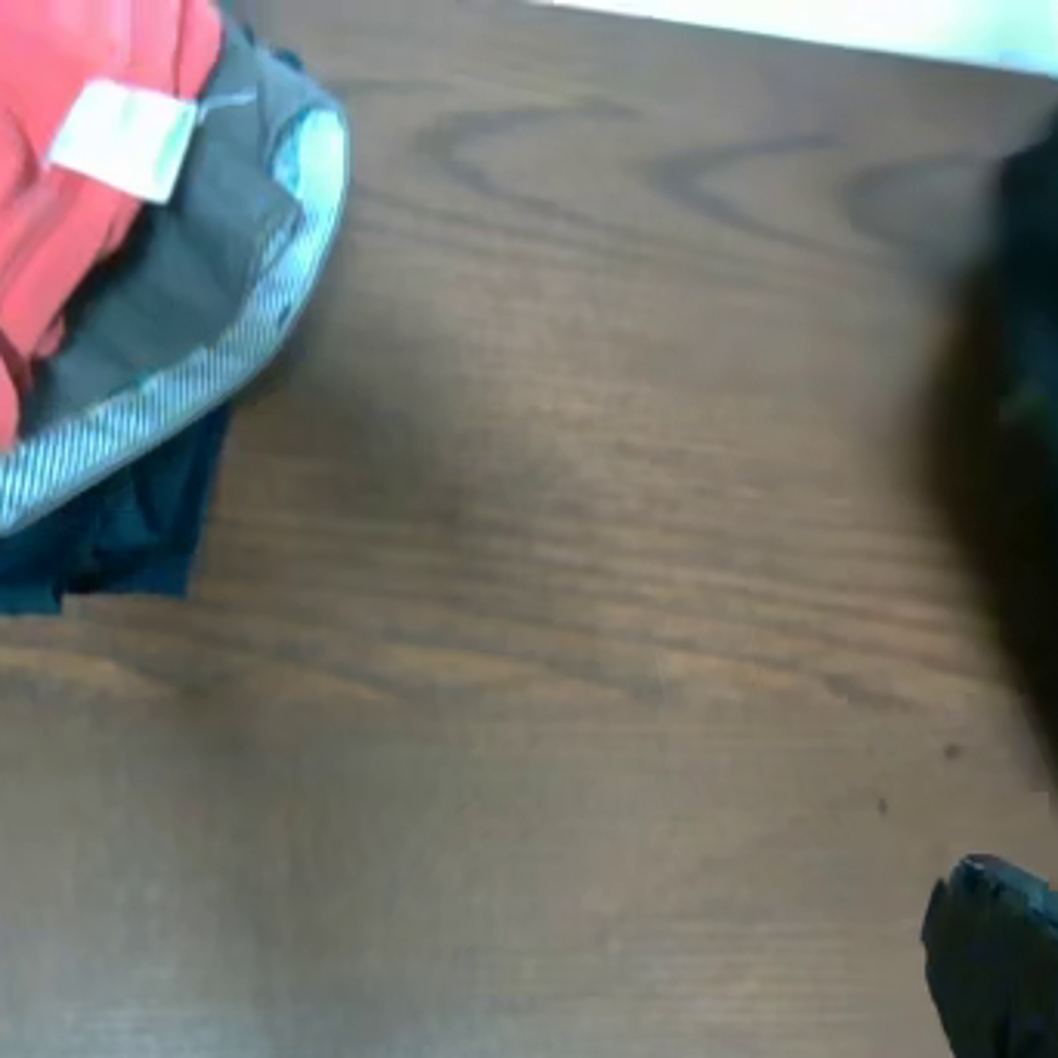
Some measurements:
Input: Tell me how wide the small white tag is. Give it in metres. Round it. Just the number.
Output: 0.03
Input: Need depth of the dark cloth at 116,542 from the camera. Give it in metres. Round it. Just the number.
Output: 0.31
